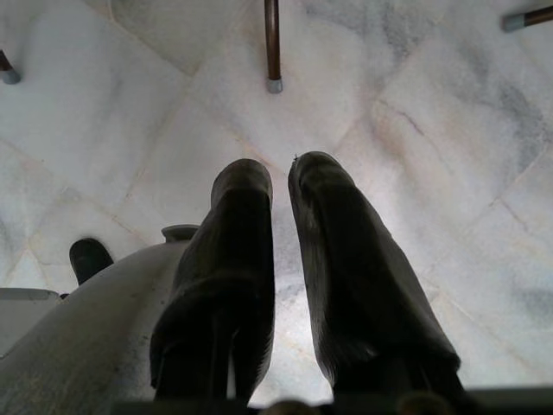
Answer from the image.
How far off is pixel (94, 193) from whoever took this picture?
About 0.600 metres.
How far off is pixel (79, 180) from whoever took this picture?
About 0.598 metres.
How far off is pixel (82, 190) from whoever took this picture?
About 0.600 metres.
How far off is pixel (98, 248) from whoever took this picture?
About 0.606 metres.
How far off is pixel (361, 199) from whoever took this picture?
About 0.082 metres.
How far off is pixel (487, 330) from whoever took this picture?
About 0.636 metres.
